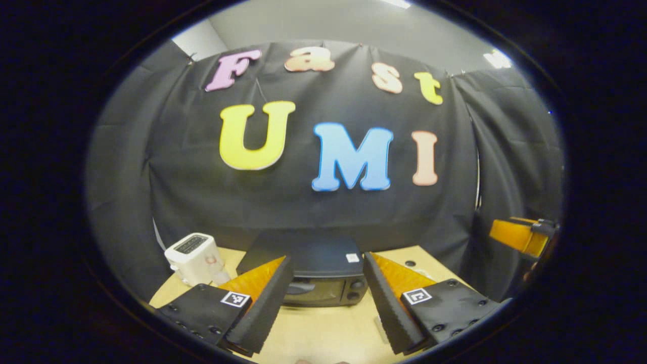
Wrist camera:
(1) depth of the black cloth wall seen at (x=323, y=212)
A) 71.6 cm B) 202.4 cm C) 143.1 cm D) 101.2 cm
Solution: A
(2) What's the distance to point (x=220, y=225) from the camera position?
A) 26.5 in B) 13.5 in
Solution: A
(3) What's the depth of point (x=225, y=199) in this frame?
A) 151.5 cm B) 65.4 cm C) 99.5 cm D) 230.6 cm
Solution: B
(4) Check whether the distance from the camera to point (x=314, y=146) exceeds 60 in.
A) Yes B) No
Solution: B
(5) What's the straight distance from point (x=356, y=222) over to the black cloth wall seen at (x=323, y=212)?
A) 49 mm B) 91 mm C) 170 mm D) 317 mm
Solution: C
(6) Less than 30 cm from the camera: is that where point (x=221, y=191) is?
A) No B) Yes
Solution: A
